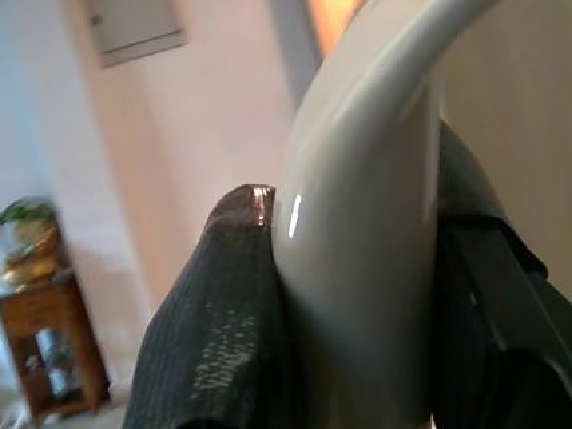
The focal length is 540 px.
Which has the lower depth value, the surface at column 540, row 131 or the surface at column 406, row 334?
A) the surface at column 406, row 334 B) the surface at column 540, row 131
A
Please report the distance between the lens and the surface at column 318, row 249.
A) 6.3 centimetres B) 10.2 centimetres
A
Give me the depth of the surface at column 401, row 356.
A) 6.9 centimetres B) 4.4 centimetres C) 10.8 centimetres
A
